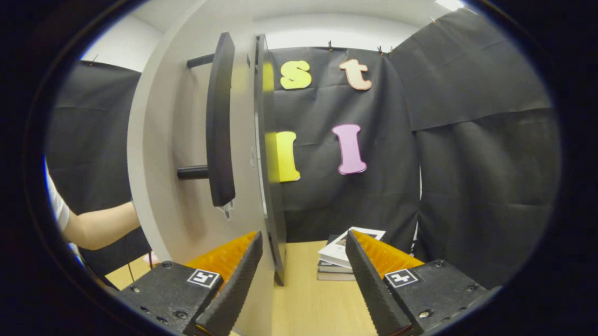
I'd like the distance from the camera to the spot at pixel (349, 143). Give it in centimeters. Depth: 85 centimeters.
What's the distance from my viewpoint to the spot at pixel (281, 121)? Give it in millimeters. About 862 millimeters.
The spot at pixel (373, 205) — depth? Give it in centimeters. I'd estimate 87 centimeters.
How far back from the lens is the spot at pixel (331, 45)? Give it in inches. 34 inches or so.
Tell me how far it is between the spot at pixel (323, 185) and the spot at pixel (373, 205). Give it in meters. My estimate is 0.32 meters.
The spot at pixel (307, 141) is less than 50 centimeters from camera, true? no
